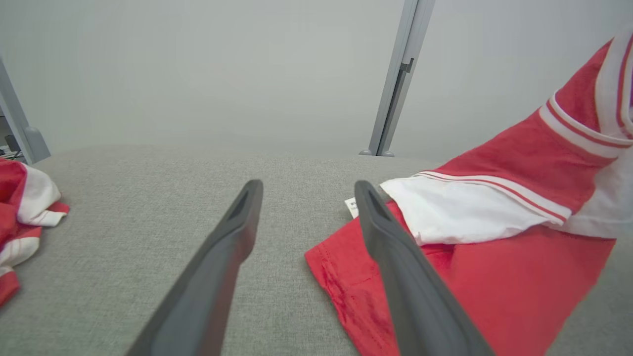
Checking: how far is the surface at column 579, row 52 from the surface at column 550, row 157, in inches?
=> It comes to 27.8 in.
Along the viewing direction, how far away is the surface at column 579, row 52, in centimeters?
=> Somewhere near 60.2 cm.
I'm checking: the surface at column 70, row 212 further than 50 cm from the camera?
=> no
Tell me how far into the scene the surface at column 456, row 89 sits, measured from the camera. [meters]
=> 0.652 m, roughly.
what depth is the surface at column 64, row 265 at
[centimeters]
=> Close to 18.3 cm.
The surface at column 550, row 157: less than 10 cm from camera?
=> no
